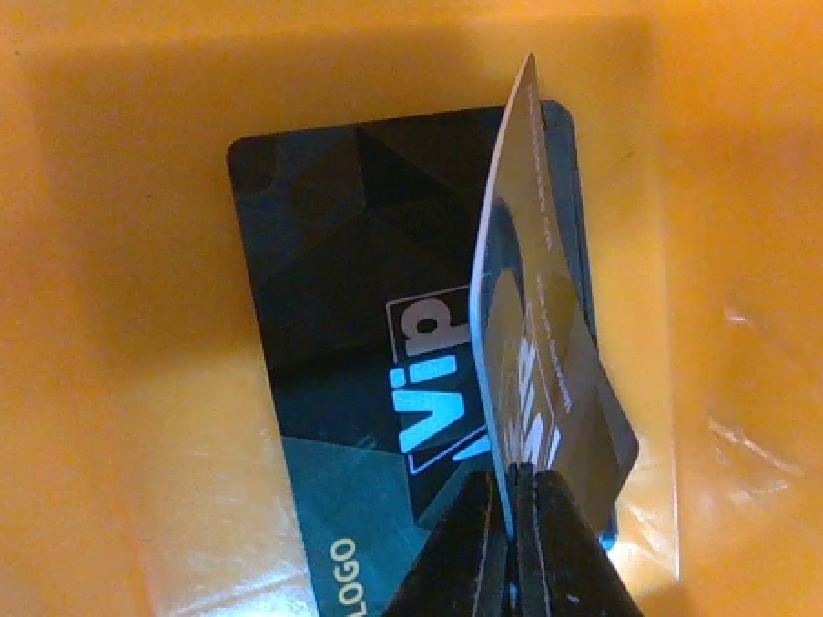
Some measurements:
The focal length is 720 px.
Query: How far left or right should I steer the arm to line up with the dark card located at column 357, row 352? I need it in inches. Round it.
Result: 1 inch left
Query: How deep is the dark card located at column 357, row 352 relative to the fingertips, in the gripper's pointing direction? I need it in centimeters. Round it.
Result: approx. 3 centimeters
